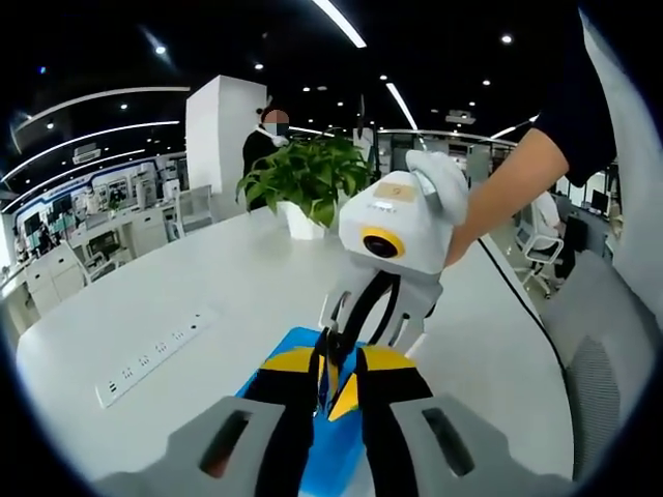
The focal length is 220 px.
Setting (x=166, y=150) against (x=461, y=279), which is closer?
(x=461, y=279)

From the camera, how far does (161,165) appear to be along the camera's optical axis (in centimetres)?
378.3

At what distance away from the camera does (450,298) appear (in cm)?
36.3

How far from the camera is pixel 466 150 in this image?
15.481 ft

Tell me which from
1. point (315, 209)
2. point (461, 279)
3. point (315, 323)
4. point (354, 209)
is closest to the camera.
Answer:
point (354, 209)

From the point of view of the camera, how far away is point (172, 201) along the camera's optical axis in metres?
2.118

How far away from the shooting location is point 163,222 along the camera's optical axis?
5.961ft

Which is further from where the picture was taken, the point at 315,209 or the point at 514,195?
the point at 315,209

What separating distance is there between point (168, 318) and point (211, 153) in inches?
118.19

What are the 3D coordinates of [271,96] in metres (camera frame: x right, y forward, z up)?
(-1.226, 3.322, 2.927)

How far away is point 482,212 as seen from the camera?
0.181 m

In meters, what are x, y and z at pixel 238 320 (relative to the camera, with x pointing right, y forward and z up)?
(-0.163, 0.329, -0.119)

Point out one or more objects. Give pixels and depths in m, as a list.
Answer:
- potted plant (312, 176): 0.534 m

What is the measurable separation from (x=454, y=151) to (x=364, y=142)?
4.526 meters

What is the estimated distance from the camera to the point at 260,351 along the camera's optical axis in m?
0.269

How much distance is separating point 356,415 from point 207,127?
346.4 centimetres

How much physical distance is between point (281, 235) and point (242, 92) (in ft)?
10.417

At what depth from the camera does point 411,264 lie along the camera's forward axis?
5.30 inches
